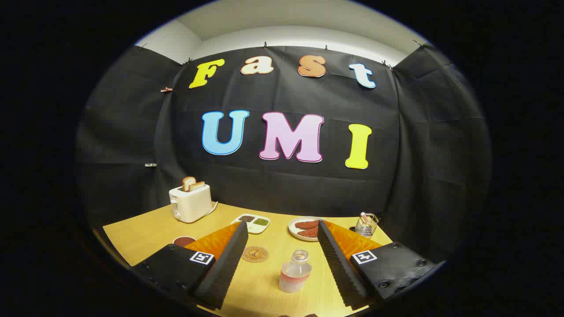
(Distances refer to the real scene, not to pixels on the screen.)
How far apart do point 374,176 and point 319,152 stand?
1.314ft

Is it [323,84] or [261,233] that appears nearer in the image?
[261,233]

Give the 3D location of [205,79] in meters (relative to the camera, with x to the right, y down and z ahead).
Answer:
(-0.624, -0.753, 0.802)

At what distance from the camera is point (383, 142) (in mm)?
756

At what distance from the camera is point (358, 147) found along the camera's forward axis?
76.3 cm

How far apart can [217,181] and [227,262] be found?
2.749 feet

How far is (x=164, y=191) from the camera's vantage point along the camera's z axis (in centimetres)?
90.9

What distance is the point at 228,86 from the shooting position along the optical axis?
0.791 metres

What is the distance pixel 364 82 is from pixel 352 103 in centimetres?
26.7

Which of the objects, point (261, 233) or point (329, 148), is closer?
point (261, 233)

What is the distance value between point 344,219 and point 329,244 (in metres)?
0.688

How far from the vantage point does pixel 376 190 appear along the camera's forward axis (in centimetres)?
76.9

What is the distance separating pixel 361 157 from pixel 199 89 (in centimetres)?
125.4

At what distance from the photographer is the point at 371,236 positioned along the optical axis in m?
0.452

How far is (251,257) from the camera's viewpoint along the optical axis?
0.359m

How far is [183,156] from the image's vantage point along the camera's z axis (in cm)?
83.8

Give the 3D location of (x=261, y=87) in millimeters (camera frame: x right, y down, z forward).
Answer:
(-147, -550, 779)

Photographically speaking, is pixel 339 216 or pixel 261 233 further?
pixel 339 216

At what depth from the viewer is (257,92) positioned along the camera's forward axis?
0.781m

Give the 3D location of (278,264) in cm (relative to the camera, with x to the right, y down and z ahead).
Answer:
(-2.2, 35.4, 34.1)

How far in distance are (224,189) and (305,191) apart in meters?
0.485
